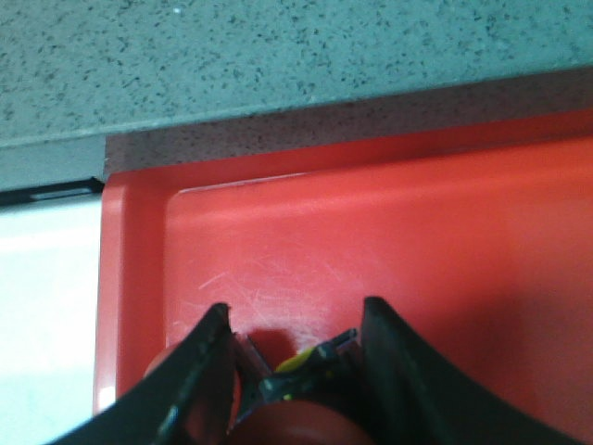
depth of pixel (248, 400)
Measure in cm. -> 20.4cm
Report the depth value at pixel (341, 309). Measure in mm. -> 241mm
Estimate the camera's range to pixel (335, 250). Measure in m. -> 0.252m
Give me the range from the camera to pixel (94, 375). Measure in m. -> 0.225m
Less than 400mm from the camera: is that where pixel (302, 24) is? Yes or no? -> Yes
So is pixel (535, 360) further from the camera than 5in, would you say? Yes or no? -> Yes
